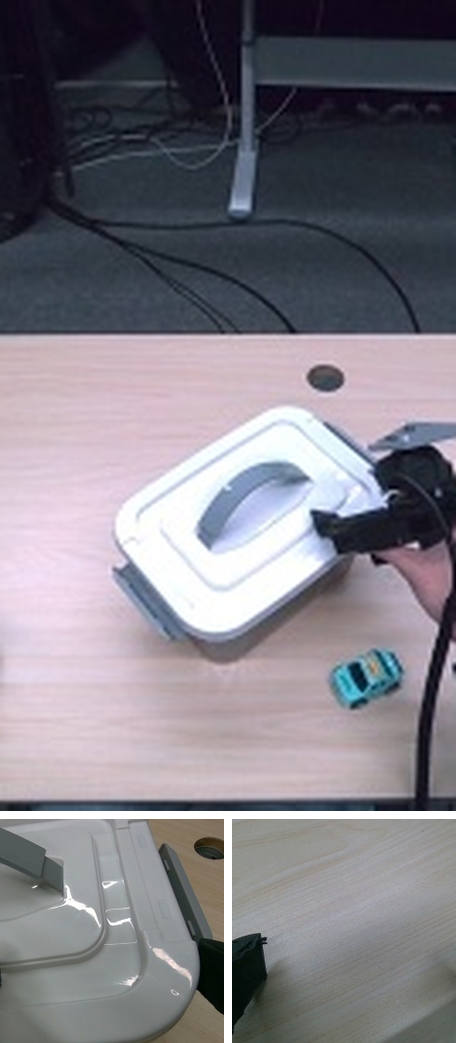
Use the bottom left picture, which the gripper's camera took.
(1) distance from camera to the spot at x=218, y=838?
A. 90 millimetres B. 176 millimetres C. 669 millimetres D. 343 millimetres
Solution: D
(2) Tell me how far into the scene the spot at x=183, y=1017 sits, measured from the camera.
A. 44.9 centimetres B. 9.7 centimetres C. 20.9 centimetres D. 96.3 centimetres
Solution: C
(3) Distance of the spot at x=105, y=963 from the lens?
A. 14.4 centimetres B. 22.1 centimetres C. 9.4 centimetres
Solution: C
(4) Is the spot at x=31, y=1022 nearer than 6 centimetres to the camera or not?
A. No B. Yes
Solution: A
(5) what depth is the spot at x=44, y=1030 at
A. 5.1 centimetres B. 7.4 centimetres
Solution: B
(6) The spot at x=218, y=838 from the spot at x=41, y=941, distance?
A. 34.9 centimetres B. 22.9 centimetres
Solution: A
